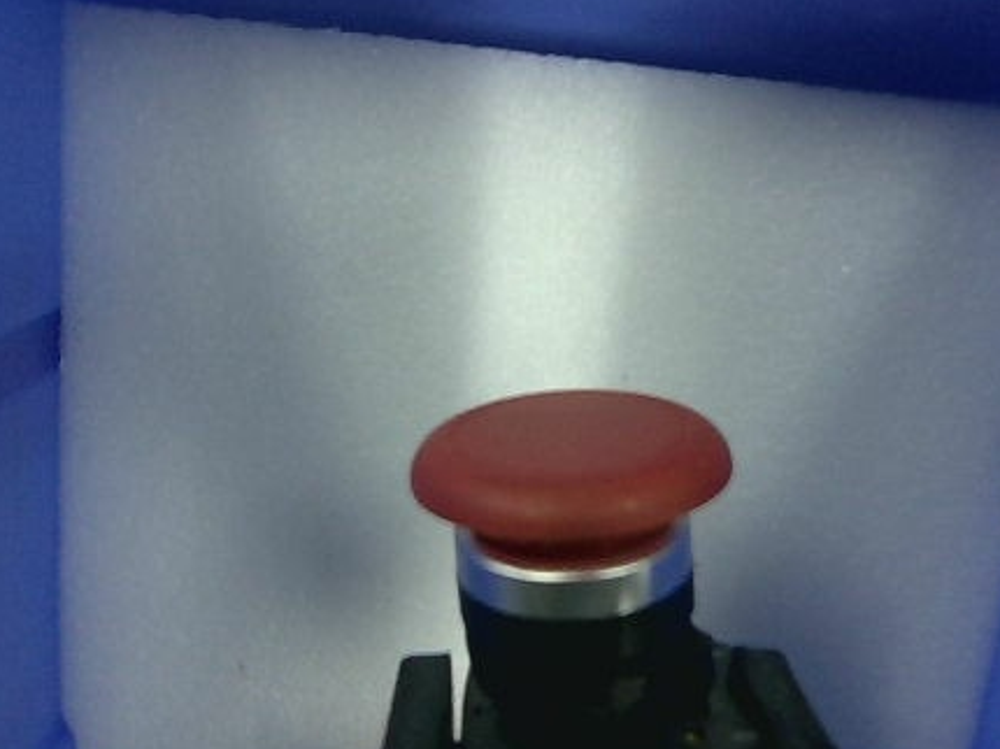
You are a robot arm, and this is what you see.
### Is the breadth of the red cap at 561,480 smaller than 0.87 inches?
no

